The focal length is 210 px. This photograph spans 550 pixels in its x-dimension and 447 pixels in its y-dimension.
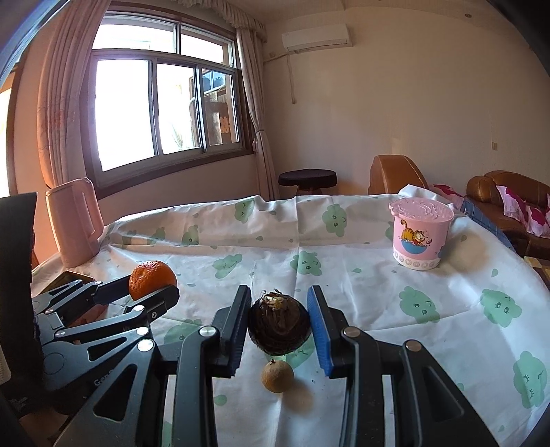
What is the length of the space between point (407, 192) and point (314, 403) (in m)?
0.428

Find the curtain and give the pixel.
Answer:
(65, 103)

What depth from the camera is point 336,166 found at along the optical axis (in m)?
2.260

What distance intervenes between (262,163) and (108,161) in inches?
63.87

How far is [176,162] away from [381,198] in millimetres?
1568

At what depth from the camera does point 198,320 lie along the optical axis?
218 mm

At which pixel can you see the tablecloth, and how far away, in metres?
[378, 309], 0.206 metres

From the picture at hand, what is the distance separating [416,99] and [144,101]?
2547 millimetres

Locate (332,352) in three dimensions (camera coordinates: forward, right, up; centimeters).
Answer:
(6.9, 2.1, -4.3)

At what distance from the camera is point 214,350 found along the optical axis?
7.0cm

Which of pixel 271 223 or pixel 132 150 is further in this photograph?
pixel 132 150

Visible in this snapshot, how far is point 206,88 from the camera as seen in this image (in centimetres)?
160.0

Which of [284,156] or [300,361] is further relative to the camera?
[284,156]

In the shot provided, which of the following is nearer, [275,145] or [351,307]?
[351,307]

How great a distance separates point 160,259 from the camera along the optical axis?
35.6 cm

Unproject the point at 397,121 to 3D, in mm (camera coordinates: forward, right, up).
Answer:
(1738, 1288, 1233)

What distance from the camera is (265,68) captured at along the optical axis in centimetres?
202.9

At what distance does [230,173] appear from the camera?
1988 mm

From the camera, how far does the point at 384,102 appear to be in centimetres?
170.8
